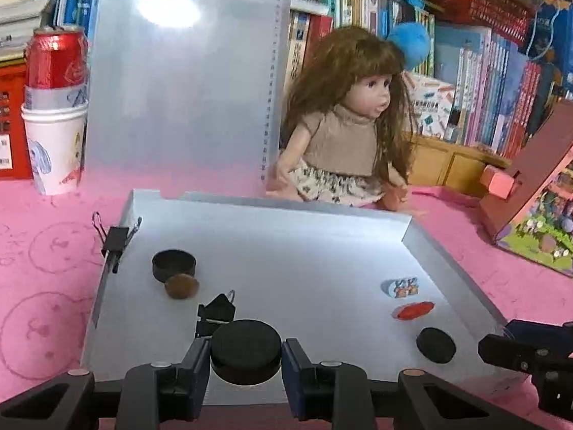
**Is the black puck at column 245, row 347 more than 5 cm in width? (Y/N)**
N

